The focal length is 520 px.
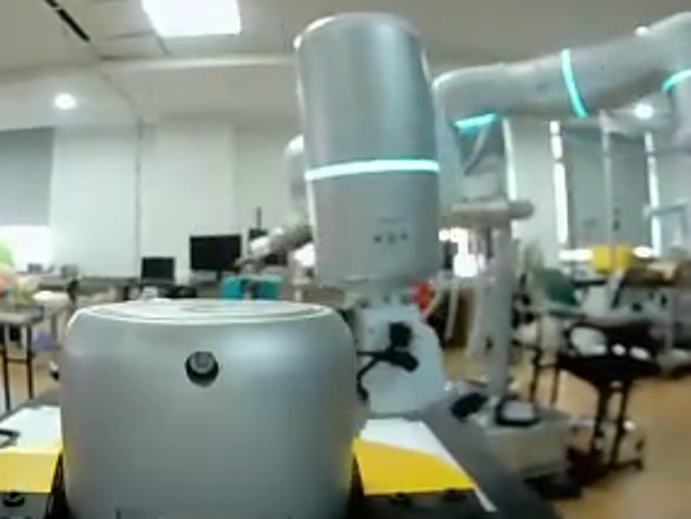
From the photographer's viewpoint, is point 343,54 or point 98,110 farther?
point 98,110

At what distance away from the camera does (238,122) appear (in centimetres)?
514.9

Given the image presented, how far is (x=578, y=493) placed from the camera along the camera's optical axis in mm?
1903

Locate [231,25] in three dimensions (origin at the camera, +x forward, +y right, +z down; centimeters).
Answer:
(327.2, -74.1, -164.1)

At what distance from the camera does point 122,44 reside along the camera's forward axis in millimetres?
3439

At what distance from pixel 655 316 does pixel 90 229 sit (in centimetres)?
491.2

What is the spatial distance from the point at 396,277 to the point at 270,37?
3.745 m

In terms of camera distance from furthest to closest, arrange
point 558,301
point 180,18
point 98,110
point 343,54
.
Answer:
point 98,110, point 180,18, point 558,301, point 343,54

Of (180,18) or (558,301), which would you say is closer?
(558,301)

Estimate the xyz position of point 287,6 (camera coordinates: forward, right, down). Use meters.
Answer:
(3.125, -0.323, -1.684)

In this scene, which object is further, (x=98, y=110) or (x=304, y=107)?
(x=98, y=110)

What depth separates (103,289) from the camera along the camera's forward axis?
14.920ft

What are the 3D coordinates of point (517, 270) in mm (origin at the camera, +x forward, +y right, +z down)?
(2337, 819, 59)

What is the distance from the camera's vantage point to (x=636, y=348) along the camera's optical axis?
7.235 ft

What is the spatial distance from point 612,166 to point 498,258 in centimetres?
312.5

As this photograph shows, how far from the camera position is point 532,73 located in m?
0.702

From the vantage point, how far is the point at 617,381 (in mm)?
2160

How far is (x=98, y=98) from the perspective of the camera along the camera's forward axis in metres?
4.180

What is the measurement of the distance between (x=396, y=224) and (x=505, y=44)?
409.9cm

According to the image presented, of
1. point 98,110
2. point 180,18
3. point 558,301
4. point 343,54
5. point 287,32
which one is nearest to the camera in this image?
point 343,54

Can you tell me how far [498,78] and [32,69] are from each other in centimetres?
418.9

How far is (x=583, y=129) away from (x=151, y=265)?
15.225 feet

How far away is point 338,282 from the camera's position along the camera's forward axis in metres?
0.356
